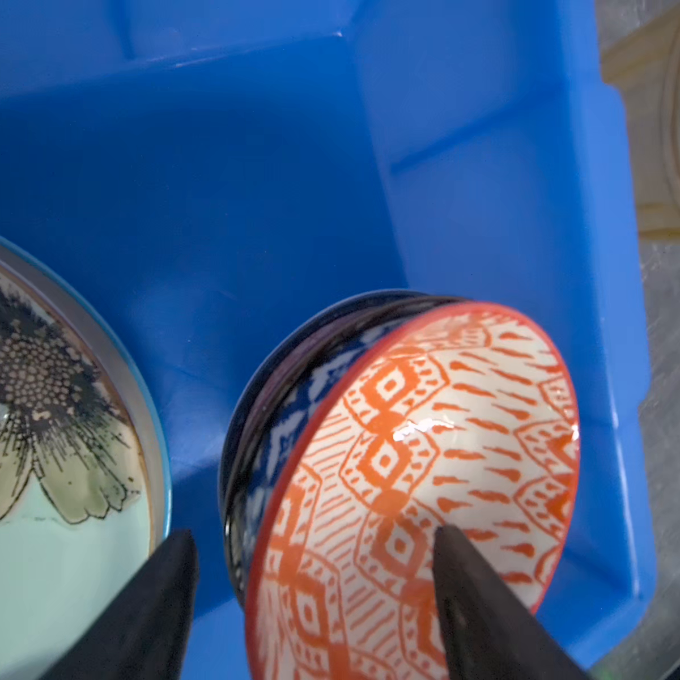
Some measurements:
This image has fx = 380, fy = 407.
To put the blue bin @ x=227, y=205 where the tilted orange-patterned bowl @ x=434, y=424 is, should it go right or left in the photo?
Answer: right
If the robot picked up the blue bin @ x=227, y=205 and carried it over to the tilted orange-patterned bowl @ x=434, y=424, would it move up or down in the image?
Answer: down
